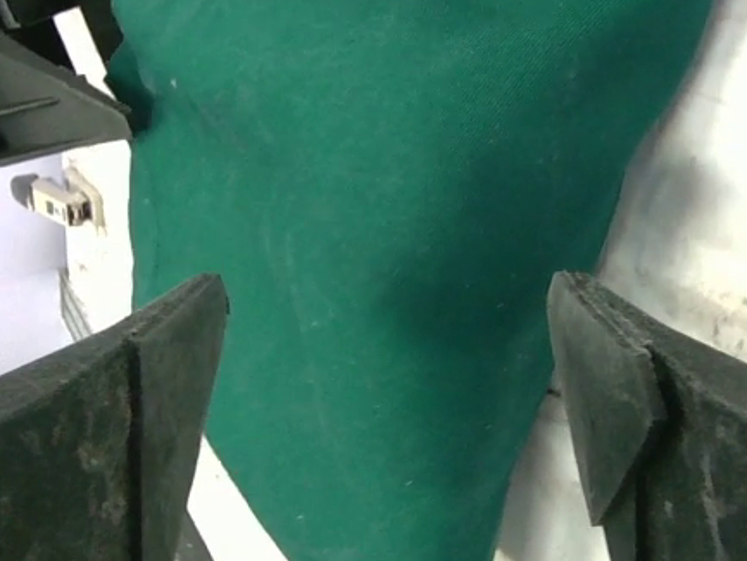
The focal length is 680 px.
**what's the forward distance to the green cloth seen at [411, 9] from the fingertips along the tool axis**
approx. 5.9cm

